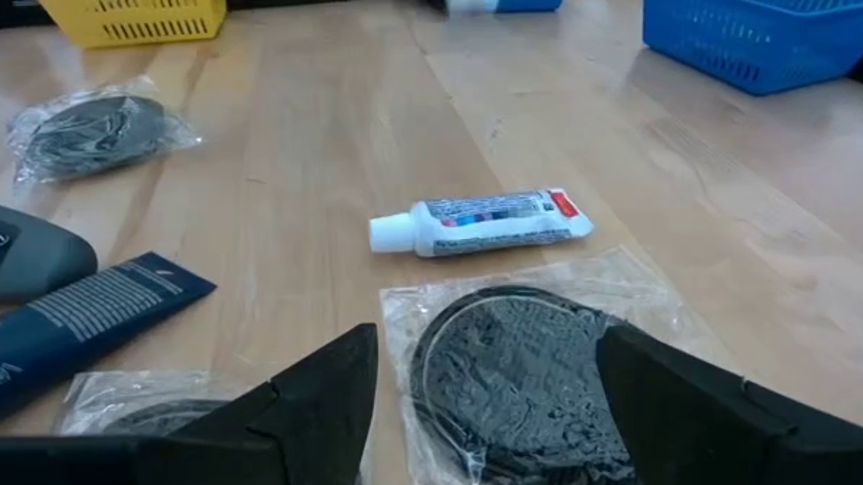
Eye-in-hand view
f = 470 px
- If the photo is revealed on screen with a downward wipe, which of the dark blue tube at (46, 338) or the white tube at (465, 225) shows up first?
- the white tube
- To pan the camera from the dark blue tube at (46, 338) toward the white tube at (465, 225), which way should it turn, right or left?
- right
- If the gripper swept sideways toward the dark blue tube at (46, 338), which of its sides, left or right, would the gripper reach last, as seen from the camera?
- left
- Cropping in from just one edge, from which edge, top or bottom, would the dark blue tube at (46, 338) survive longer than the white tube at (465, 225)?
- top
